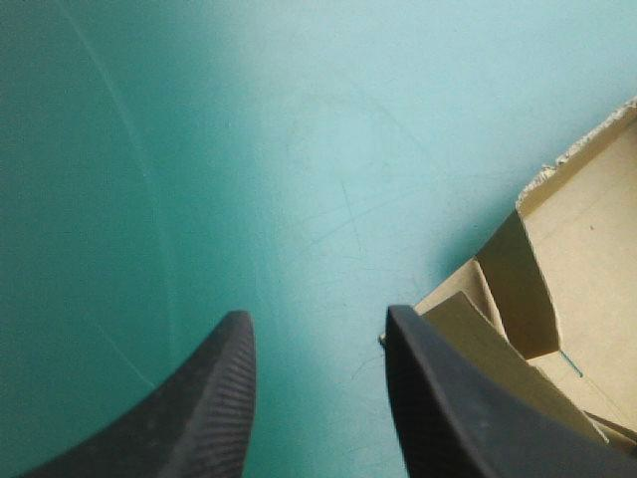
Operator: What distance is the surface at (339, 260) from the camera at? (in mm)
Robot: 397 mm.
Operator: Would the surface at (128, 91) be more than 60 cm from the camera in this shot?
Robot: No.
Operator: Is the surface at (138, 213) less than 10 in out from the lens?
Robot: No.
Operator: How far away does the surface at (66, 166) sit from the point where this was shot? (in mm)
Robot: 412 mm.
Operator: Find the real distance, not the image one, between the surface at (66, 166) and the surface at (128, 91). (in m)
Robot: 0.084 m.
